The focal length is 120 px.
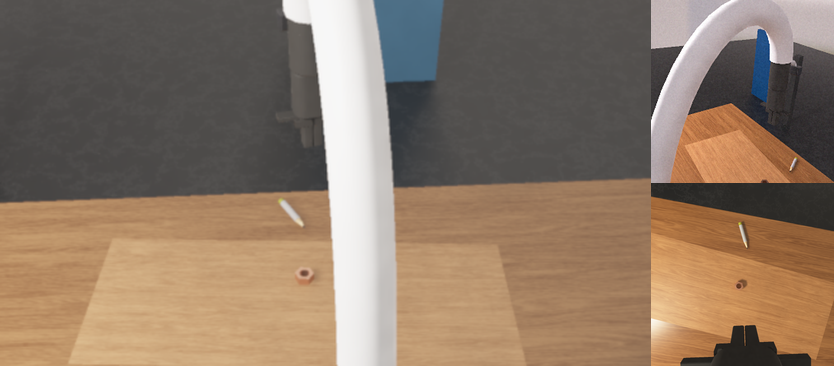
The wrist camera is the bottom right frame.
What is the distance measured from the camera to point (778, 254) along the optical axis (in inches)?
15.97

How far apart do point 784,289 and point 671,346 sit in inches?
16.49

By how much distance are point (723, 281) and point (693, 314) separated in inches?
5.81

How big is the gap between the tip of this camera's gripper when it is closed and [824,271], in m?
0.391

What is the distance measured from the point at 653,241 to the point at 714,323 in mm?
327

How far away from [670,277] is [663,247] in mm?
99

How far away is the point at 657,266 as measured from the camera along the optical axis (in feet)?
1.308

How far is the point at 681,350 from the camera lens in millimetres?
412

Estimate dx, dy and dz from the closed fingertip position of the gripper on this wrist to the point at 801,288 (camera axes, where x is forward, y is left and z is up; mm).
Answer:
(273, -192, 20)

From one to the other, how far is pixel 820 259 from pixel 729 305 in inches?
13.19

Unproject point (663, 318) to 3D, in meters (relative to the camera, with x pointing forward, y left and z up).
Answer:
(0.406, 0.256, -0.143)

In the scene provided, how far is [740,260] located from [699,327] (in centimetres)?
25.7

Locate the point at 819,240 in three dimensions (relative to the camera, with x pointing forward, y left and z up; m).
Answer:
(0.407, -0.252, 0.110)

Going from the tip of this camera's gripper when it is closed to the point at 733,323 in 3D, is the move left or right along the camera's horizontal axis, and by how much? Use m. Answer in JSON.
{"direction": "left", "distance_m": 0.032}

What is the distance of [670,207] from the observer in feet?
1.288

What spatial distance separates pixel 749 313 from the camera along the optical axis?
0.411 metres

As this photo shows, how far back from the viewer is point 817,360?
42.3cm

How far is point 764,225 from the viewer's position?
15.79 inches

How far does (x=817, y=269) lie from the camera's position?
41.0 cm

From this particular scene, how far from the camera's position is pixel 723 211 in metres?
0.397

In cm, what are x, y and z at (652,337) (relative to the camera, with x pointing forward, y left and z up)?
(40.8, 29.4, -20.6)
